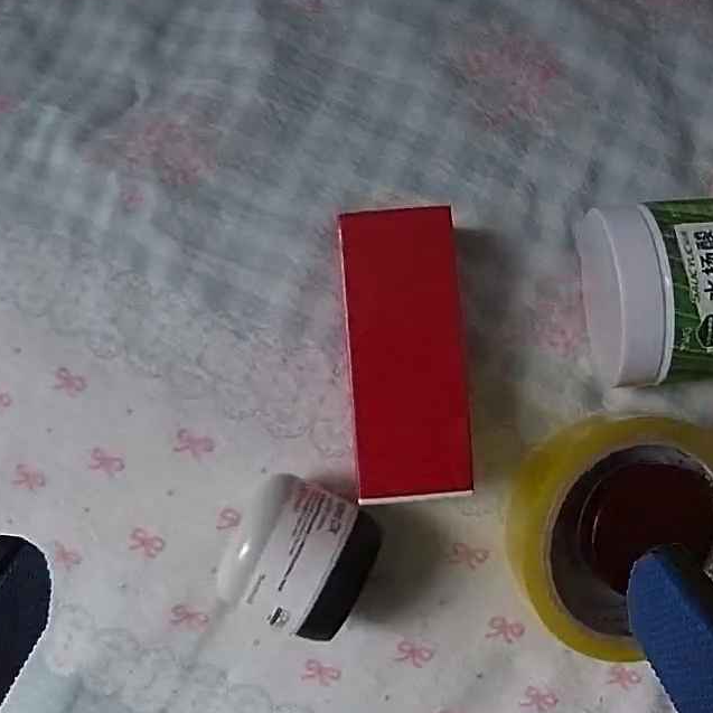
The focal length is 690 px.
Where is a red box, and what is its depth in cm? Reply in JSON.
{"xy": [400, 279], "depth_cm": 24.0}
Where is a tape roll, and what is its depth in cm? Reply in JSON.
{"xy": [555, 480], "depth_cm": 23.3}
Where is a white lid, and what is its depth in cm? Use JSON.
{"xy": [618, 243], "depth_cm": 21.8}
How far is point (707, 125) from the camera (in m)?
0.267
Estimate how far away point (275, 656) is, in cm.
27.2
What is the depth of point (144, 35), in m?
0.294
